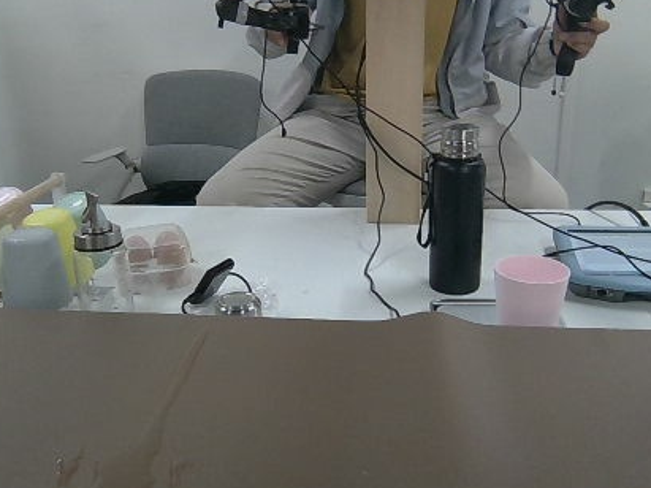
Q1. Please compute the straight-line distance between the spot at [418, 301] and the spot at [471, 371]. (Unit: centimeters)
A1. 37.4 centimeters.

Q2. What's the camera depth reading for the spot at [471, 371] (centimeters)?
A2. 61.4 centimeters.

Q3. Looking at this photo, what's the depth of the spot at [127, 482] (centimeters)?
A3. 49.0 centimeters.

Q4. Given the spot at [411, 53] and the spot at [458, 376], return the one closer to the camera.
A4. The spot at [458, 376].

